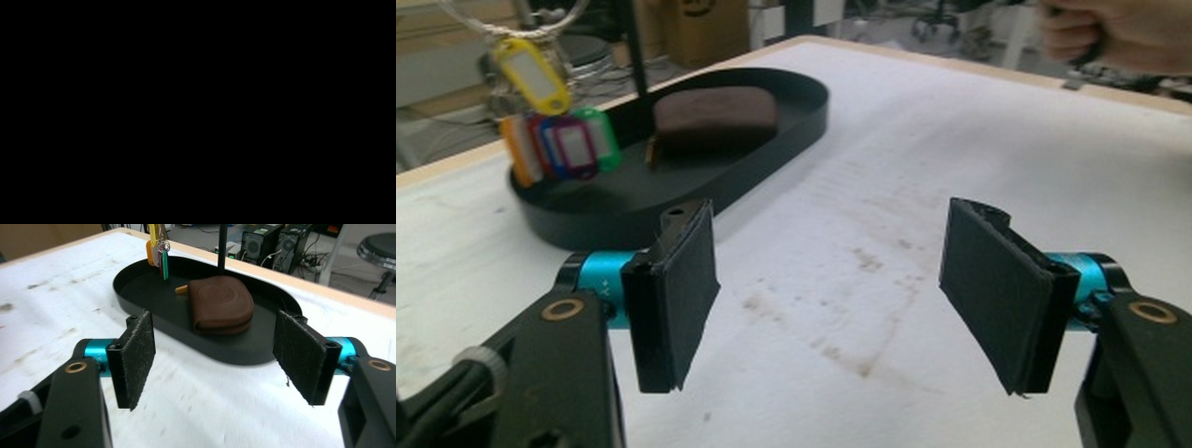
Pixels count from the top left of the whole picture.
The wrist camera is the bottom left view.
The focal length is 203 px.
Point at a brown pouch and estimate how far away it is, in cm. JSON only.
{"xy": [221, 304], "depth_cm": 26.5}
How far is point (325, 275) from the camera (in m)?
1.452
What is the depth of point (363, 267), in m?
1.666
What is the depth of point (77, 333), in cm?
27.9
